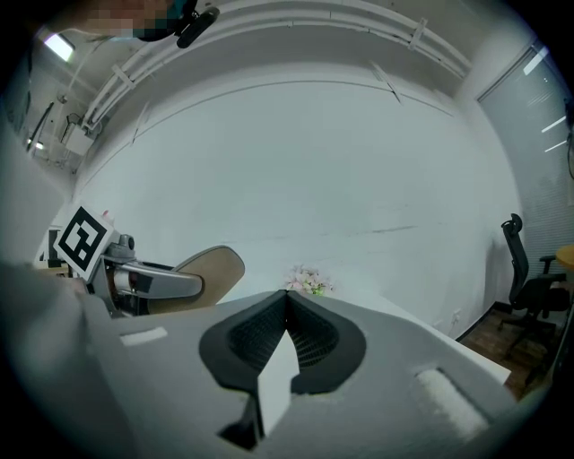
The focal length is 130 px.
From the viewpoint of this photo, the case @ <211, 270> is 7.0 in away.
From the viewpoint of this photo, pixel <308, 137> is 24.5 in away.
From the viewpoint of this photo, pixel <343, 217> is 22.8 in away.
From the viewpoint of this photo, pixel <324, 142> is 24.2 in away.
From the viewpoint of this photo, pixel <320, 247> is 22.7 in away.
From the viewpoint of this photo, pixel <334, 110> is 24.7 in away.
